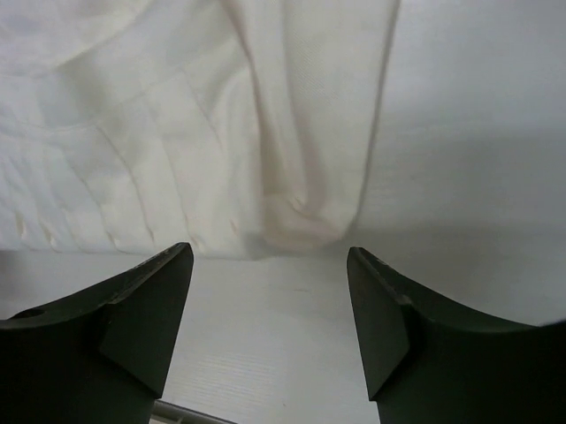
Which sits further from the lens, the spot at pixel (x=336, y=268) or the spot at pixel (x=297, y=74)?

My answer is the spot at pixel (x=336, y=268).

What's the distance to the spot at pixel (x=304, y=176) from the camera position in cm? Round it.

The depth is 20 cm.

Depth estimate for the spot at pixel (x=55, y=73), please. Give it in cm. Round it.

25 cm.

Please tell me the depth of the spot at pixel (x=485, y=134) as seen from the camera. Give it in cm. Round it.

Its depth is about 16 cm.

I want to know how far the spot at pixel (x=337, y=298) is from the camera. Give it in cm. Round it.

Roughly 23 cm.

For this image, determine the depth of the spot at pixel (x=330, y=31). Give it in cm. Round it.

Looks like 17 cm.

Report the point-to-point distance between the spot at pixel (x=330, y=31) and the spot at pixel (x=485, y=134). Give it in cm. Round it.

roughly 9 cm

